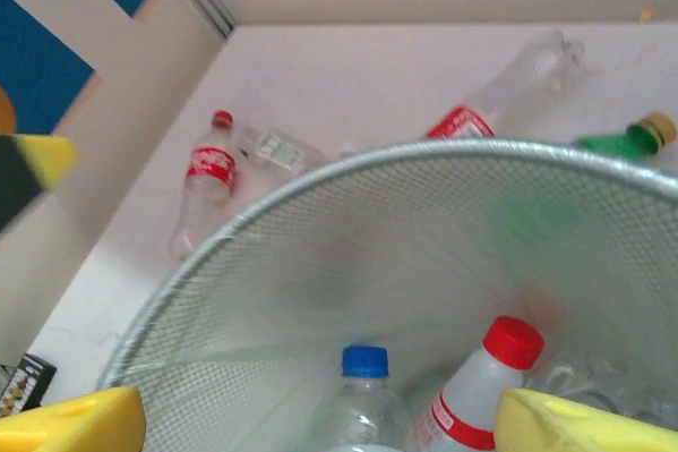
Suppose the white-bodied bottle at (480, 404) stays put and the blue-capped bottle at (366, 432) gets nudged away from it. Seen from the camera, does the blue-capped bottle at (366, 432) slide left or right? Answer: Left
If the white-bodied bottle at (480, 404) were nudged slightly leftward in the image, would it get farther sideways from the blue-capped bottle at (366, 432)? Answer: No
